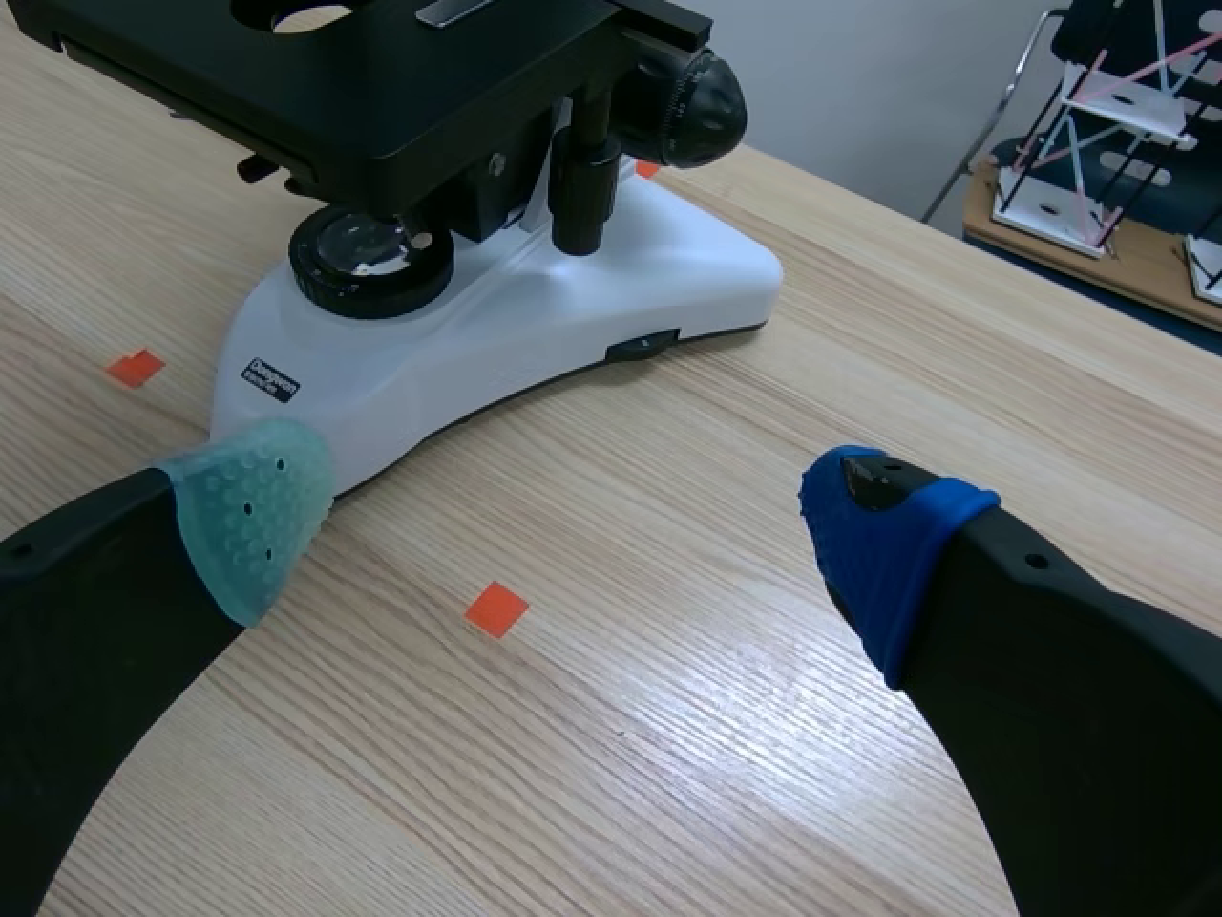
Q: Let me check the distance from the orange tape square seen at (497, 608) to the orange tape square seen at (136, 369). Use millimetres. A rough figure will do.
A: 214
